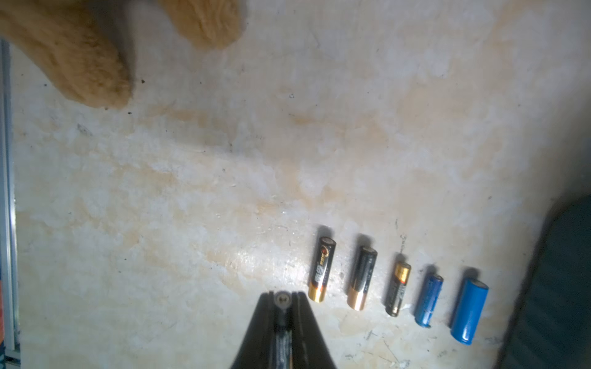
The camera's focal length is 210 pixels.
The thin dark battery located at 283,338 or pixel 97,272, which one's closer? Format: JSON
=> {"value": "thin dark battery located at 283,338"}
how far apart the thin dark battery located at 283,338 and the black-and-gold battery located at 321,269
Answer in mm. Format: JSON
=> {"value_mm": 88}
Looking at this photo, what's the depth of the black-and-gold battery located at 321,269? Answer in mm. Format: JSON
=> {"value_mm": 165}
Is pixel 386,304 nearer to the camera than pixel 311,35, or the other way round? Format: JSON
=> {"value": "pixel 311,35"}
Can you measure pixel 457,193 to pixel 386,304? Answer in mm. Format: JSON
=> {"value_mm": 103}
